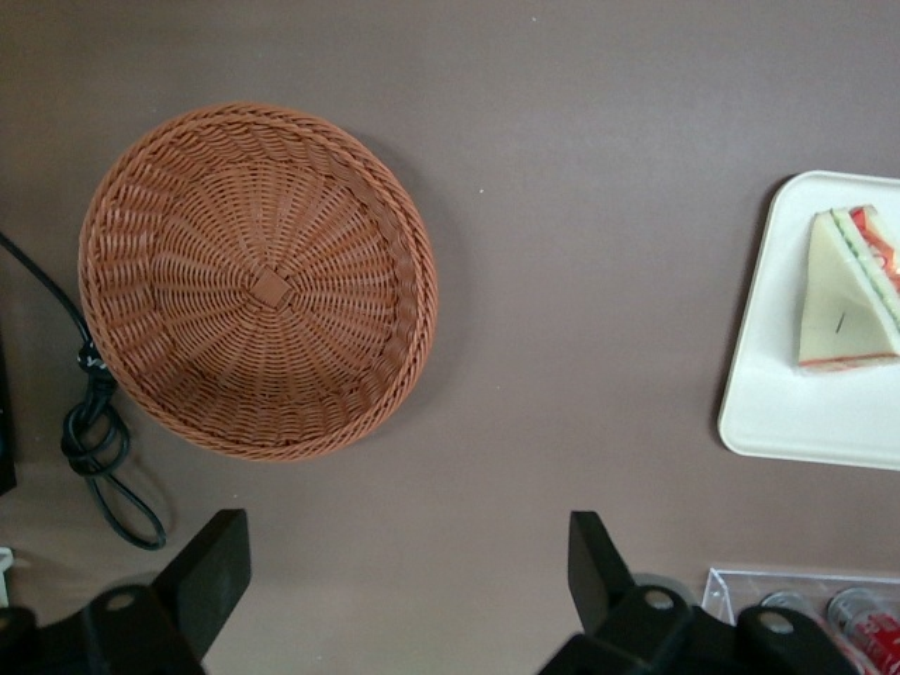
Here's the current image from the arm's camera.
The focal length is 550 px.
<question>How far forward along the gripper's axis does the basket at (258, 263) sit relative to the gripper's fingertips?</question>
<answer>33.5 centimetres</answer>
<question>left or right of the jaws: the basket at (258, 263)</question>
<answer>left</answer>
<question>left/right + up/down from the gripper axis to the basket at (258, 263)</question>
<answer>left: 15.9 centimetres, then up: 7.0 centimetres</answer>
